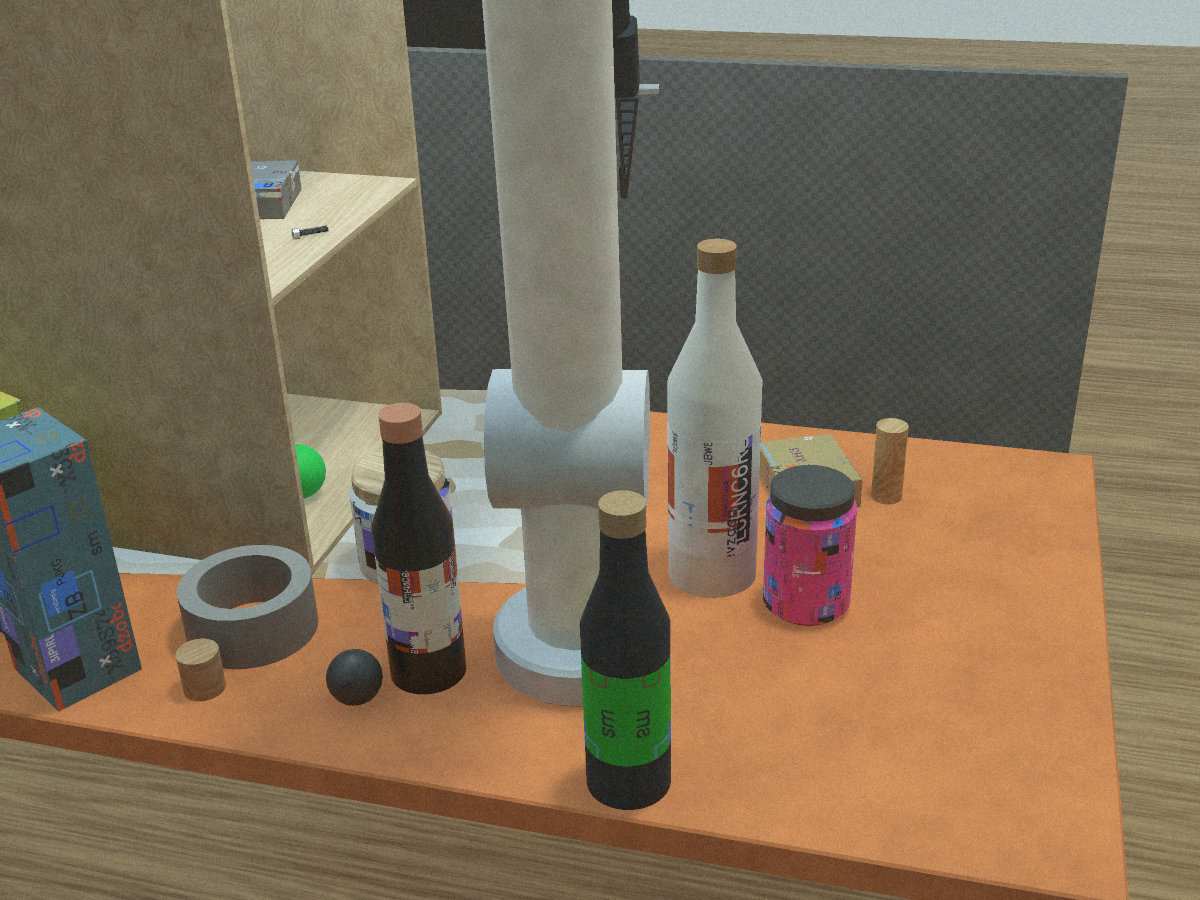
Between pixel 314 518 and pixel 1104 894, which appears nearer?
pixel 1104 894

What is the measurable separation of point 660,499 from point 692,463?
0.20 meters

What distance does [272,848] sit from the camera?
5.796 feet

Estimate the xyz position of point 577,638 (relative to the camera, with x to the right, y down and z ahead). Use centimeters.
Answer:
(-1.7, 14.3, 105.3)

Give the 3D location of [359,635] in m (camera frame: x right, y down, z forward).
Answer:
(-0.198, 0.153, 1.141)

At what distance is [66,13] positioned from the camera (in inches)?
39.89

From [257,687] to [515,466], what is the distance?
296 millimetres

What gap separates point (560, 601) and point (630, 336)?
2.744ft

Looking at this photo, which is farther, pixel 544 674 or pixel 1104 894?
pixel 544 674

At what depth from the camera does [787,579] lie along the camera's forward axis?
1113mm

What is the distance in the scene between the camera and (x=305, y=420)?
4.778 feet

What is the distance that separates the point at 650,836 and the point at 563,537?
218mm

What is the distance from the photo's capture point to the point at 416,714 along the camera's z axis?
1052mm

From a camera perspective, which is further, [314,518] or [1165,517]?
[1165,517]

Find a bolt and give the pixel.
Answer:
[308, 231]

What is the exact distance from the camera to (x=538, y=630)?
1.07 metres

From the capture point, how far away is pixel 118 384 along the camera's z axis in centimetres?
117.1

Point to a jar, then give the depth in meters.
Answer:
(809, 544), 1.089 meters

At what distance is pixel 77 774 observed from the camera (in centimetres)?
189.6
